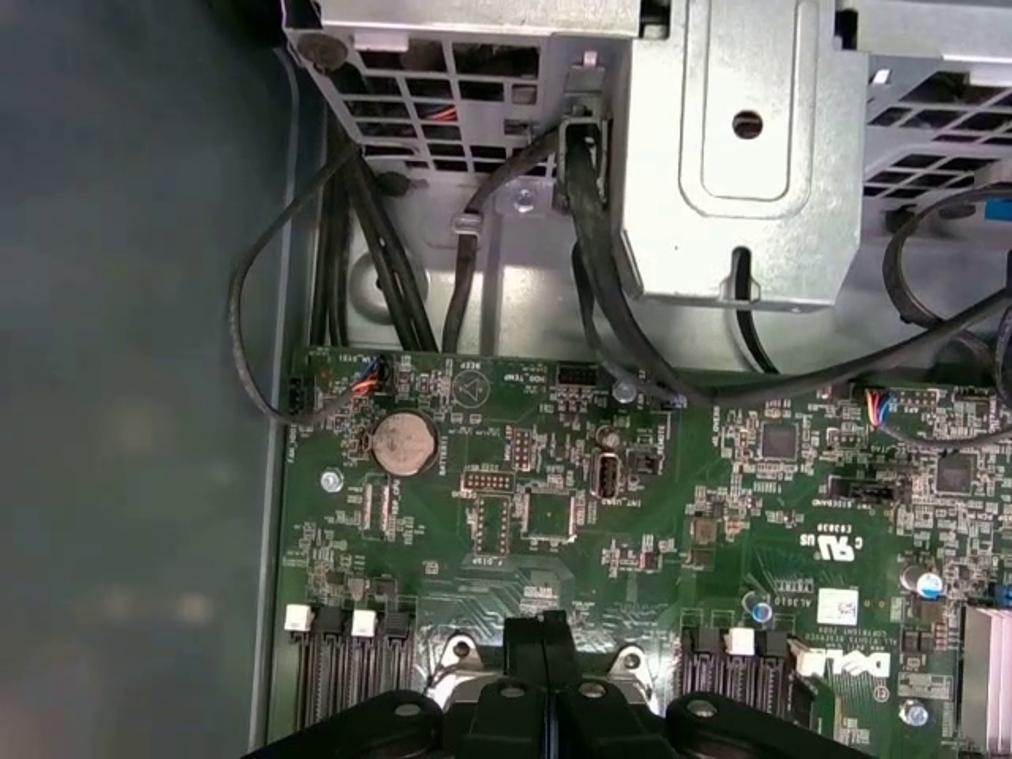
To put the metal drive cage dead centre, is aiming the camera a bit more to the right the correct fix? Yes
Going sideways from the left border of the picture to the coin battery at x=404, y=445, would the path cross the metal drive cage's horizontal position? No
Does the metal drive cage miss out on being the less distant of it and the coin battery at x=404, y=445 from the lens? No
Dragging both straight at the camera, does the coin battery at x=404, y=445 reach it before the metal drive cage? No
